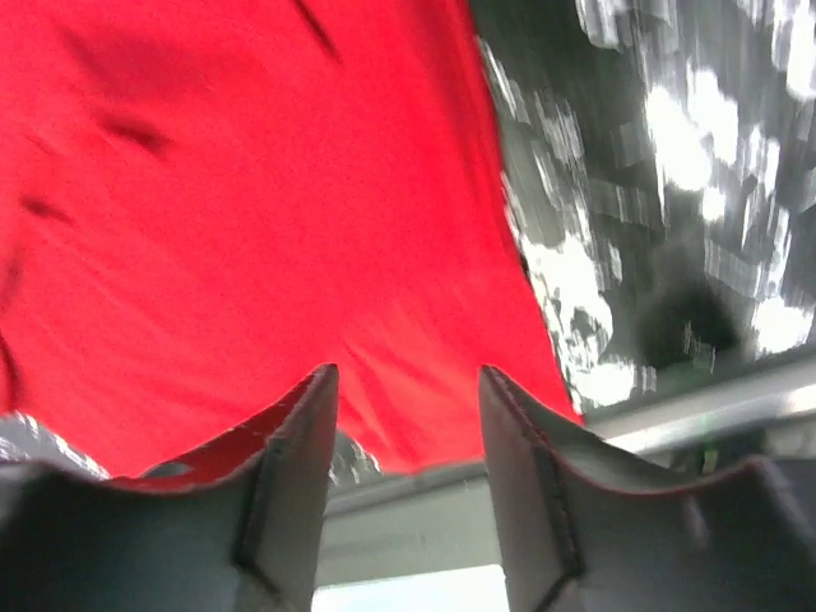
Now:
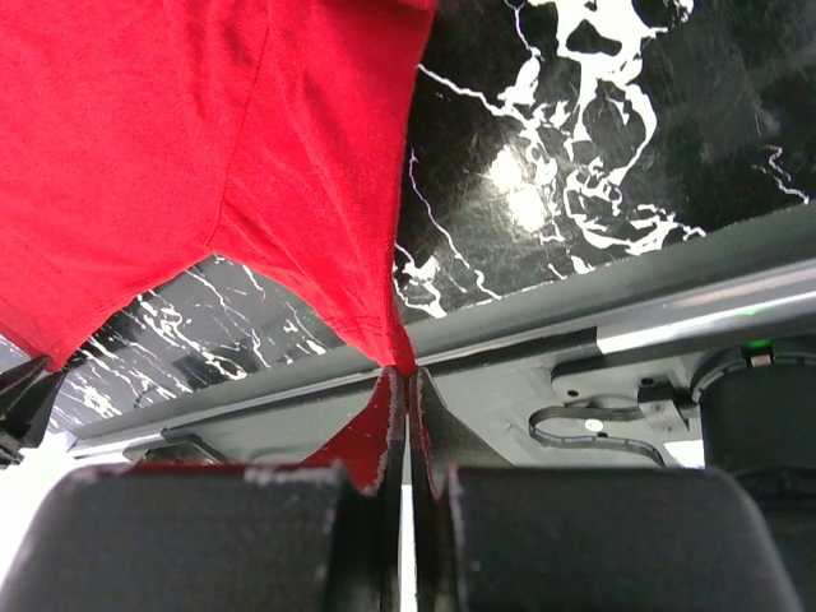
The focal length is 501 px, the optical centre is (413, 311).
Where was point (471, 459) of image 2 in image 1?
on the gripper
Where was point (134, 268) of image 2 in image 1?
[231, 408]
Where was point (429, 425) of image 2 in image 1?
on the gripper
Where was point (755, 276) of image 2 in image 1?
[697, 398]
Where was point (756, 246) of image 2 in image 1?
[692, 380]
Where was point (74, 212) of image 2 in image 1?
[188, 369]
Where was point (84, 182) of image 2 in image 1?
[201, 350]
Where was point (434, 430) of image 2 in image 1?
on the gripper
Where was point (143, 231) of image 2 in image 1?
[244, 382]
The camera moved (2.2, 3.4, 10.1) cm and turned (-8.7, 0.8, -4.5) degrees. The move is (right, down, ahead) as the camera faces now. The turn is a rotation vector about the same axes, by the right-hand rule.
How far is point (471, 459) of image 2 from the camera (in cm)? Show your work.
Match in image 1: it moves with the camera, so can't triangulate
Estimated depth ≈ 8.0 cm
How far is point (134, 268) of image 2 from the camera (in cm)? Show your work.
Match in image 1: (231, 408)
Lens distortion: small
With the camera's turn undone = (231, 408) rotated by (8.7, -0.8, 4.5) degrees = (222, 317)
Disparity in x = 222 - 134 = 88 px
Pixels from centre = 222 - 413 = -191 px
Depth = (focal length * move right - pixels from centre * move ahead) / disparity = (501 * 2.2 - (-191) * 10.1) / 88 = (1102.2 - (-1929.1)) / 88 = 3031.3 / 88 = 34.4 cm
